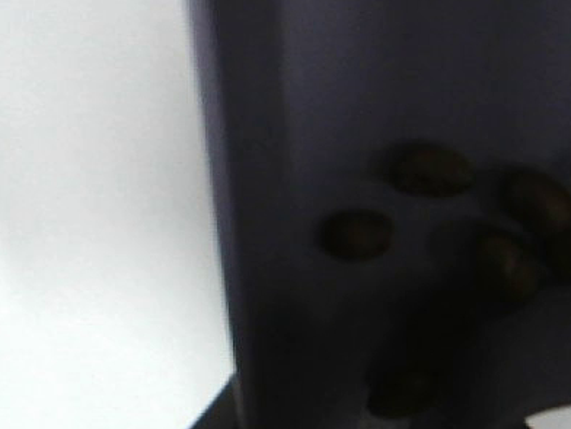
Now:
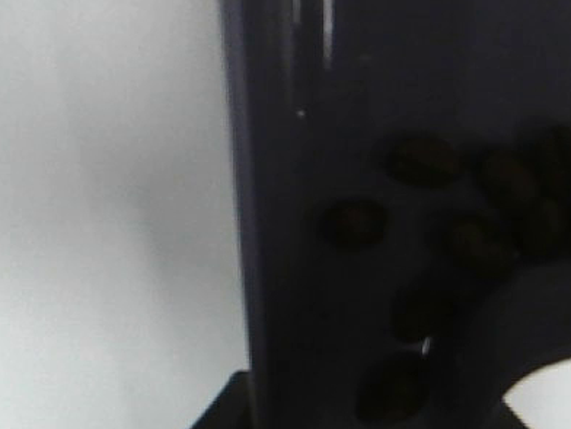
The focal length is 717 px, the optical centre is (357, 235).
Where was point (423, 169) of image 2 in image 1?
moved
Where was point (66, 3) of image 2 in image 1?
out of view
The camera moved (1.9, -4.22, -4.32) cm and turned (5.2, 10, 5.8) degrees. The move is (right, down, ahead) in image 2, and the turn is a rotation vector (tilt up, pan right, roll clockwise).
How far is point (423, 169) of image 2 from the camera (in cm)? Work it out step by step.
In image 1: it moved, so can't triangulate
Depth ≈ 12.6 cm
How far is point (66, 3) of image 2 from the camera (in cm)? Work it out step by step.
In image 1: out of view, so can't triangulate
Depth ≈ 13.8 cm
